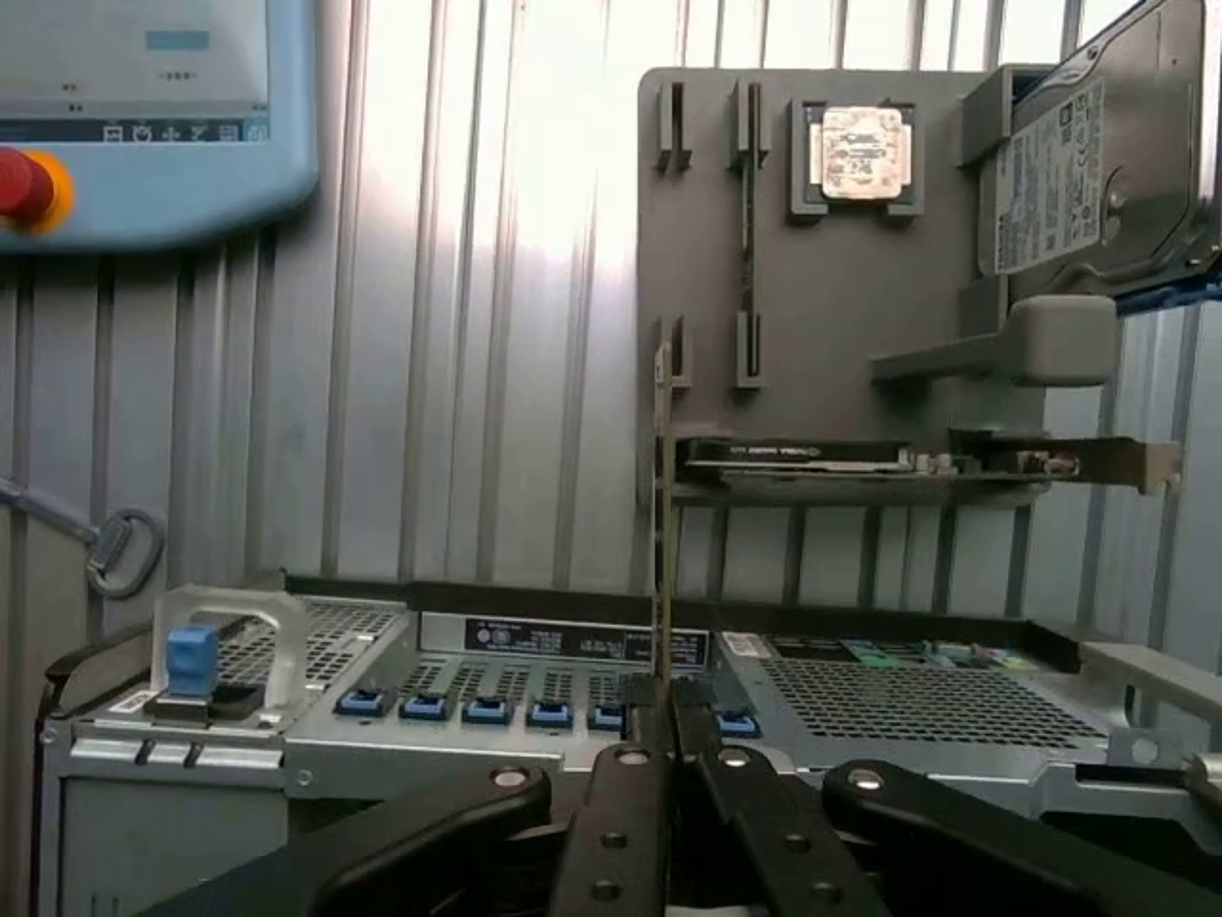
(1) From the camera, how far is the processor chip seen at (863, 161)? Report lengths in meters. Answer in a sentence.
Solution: The processor chip seen at (863, 161) sits about 0.359m away.
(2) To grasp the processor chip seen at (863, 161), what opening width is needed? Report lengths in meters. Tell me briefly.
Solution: Somewhere near 0.047m.
